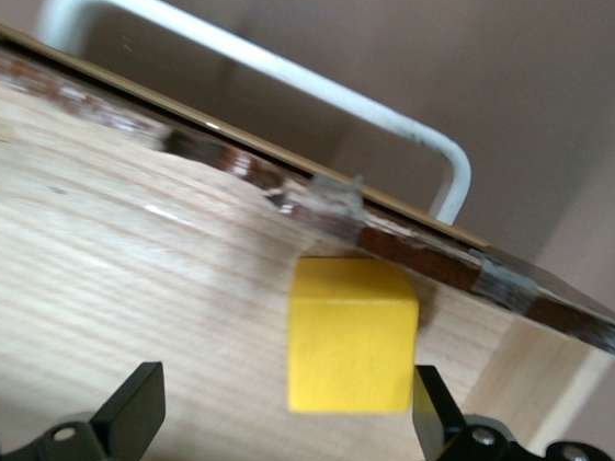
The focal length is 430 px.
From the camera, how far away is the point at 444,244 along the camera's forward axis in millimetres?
129

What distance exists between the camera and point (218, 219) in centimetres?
19.6

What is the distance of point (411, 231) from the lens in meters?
0.131

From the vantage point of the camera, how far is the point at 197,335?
21.3cm

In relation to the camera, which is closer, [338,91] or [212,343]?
[338,91]

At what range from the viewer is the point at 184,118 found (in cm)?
14.1

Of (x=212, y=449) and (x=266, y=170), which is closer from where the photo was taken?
(x=266, y=170)

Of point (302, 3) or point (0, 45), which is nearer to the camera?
point (0, 45)

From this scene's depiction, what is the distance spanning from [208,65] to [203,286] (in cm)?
16.0

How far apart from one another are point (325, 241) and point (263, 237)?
1.12 inches

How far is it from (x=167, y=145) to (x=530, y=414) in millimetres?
174

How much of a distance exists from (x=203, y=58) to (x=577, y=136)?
0.264 m

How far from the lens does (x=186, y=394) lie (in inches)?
8.75

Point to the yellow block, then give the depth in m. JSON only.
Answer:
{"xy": [353, 335], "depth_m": 0.156}

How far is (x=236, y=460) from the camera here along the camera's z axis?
235 mm

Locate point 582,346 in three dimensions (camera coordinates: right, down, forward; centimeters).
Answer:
(10.5, 4.4, 15.8)

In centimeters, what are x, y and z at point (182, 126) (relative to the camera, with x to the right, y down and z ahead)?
(-3.9, -3.3, 13.3)

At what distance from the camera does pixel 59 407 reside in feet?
0.739
